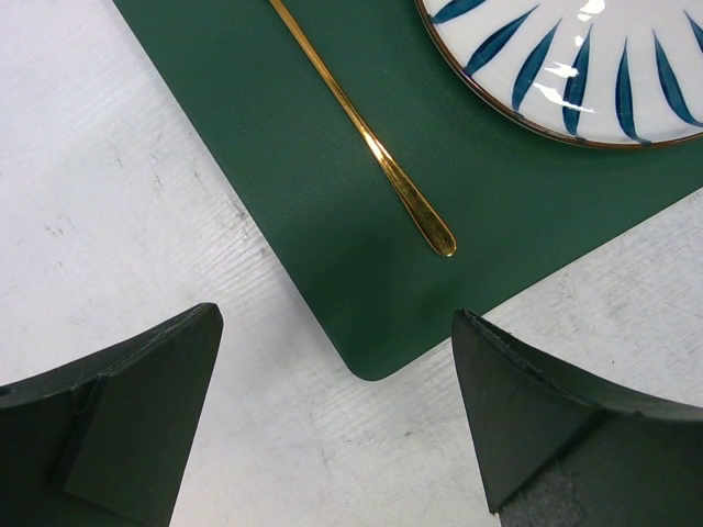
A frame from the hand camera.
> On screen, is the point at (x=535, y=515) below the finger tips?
Yes.
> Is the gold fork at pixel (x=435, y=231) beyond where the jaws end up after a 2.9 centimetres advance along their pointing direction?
Yes.
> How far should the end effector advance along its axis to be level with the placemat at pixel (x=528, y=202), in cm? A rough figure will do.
8 centimetres ahead.
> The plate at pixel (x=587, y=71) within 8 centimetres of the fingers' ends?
No.
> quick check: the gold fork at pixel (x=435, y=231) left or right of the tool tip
Looks like right.
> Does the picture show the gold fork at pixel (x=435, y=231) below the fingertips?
No.
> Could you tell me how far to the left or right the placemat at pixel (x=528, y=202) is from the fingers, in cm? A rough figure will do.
It's 9 centimetres to the right.
